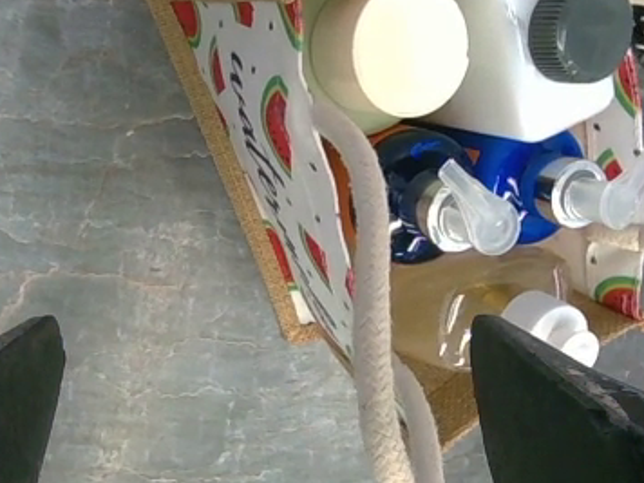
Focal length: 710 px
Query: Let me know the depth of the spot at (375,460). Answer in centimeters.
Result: I'd say 17.4 centimeters.
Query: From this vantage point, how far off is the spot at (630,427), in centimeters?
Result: I'd estimate 9.0 centimeters.
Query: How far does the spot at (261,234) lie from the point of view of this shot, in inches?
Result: It's roughly 15.8 inches from the lens.
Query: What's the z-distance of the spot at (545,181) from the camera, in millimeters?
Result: Roughly 287 millimeters from the viewpoint.
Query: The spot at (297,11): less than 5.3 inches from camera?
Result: No
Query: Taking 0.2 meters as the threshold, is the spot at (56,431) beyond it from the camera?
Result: Yes
